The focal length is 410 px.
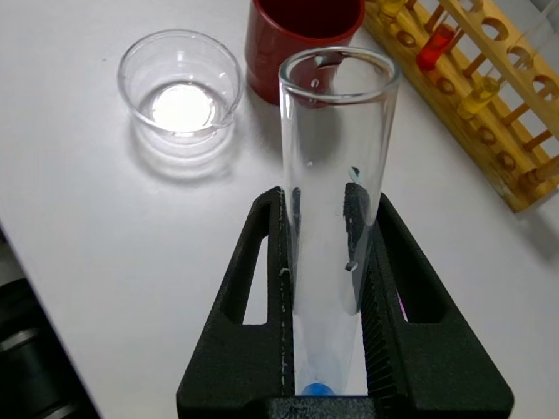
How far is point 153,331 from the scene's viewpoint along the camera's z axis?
0.891 ft

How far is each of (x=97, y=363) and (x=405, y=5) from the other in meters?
0.41

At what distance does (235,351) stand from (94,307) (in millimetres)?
190

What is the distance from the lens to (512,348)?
0.32 m

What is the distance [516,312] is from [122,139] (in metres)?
0.34

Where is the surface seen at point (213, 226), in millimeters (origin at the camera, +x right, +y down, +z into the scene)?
(-50, 12, 306)

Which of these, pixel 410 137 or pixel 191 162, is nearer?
pixel 191 162

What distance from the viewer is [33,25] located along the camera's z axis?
0.34 m

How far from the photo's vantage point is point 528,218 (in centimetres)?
36.1

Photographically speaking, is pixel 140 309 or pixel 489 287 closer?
pixel 140 309

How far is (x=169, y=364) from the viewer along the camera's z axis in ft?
0.87

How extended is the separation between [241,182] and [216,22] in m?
0.16

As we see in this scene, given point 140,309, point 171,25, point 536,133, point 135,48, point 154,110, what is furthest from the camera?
point 536,133

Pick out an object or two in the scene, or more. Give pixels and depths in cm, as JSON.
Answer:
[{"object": "container", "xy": [130, 106], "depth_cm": 28.9}]

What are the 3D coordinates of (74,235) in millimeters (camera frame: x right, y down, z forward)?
(-142, 18, 284)

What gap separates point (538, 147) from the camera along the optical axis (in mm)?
375

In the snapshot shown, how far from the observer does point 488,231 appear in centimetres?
34.9

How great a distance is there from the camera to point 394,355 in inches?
4.52
